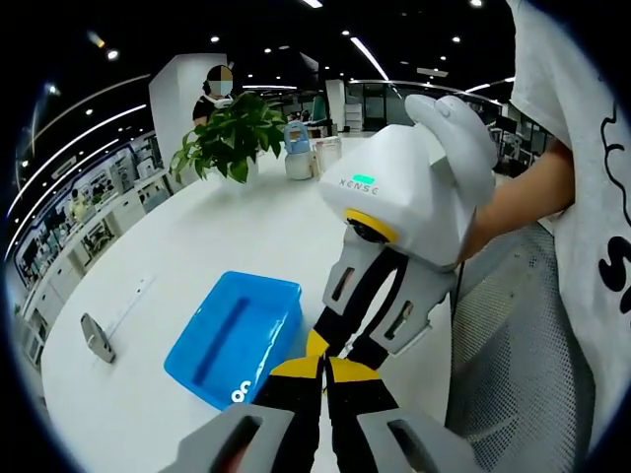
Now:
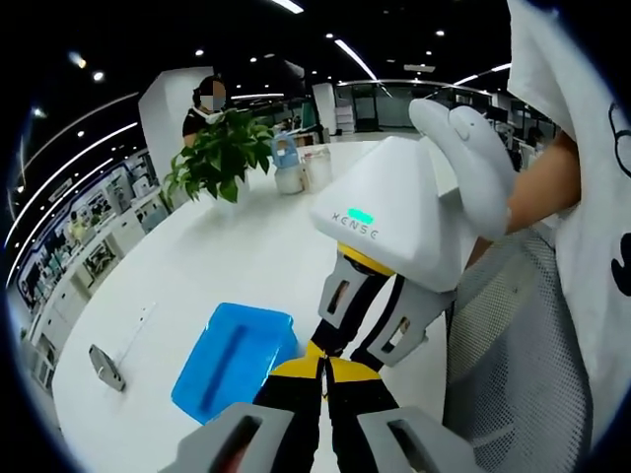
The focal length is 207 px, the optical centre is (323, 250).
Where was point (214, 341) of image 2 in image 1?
[215, 311]
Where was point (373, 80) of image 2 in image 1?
[385, 80]
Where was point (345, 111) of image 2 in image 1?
[354, 109]
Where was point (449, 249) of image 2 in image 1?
moved
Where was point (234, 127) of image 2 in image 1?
[249, 110]
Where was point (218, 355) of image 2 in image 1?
[217, 326]
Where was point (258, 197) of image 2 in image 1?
[267, 181]
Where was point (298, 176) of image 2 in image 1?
[308, 163]
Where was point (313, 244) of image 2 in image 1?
[320, 226]
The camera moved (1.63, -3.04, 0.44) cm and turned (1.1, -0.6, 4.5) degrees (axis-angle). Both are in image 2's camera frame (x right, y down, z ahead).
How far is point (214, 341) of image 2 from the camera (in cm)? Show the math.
Same point in image 1: (215, 311)
Lens distortion: too large to triangulate
Estimated depth ≈ 24.9 cm
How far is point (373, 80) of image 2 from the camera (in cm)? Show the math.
Same point in image 1: (385, 80)
Lens distortion: too large to triangulate
Estimated depth ≈ 364.8 cm
